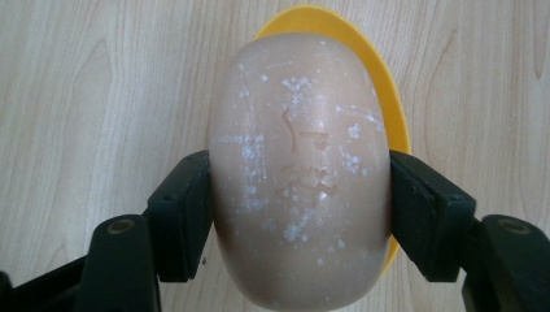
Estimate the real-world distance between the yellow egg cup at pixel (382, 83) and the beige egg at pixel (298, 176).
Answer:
roughly 7.9 cm
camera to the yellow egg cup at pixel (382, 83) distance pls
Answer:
Around 12.7 cm.
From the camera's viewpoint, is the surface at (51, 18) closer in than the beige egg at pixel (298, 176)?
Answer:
no
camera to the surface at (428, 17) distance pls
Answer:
Its depth is about 18.9 cm.
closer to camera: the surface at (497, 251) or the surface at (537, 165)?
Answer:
The surface at (497, 251) is the nearer one.
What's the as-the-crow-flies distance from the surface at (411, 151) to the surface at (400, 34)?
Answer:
Roughly 7.9 cm in a straight line.
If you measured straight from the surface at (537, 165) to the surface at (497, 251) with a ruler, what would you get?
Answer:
approx 17.5 cm
